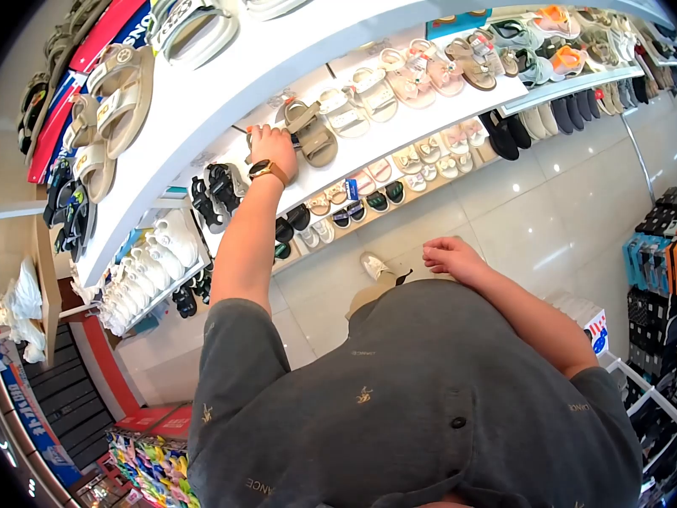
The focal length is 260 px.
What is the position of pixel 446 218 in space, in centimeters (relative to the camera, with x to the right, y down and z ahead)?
(60.9, -20.3, 138.2)

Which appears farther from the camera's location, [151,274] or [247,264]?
[151,274]

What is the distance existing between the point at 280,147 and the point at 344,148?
15.5cm

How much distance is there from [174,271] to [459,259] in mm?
787

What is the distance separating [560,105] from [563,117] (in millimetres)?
65

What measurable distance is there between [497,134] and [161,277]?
1.433 meters

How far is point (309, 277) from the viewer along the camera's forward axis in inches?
62.75

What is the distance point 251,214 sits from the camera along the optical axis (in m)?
0.389

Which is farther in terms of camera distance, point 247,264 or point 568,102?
point 568,102

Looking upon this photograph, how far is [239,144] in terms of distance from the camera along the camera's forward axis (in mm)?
680

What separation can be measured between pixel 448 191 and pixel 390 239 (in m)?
0.435

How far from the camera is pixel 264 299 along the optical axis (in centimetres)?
34.7

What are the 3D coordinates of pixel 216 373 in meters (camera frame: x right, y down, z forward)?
(-0.126, 0.120, 0.224)

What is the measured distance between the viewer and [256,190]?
0.414 metres

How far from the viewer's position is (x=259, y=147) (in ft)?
1.584

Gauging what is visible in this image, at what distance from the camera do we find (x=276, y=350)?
0.289 meters

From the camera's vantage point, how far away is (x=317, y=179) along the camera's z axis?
58.7 centimetres

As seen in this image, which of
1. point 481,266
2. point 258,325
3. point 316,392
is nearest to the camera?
point 316,392

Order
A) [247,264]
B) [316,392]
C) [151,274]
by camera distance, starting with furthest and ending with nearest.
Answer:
[151,274], [247,264], [316,392]

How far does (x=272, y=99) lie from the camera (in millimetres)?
528

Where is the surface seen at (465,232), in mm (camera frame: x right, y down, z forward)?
(748, -131, 1397)

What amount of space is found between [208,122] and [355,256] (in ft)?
4.398
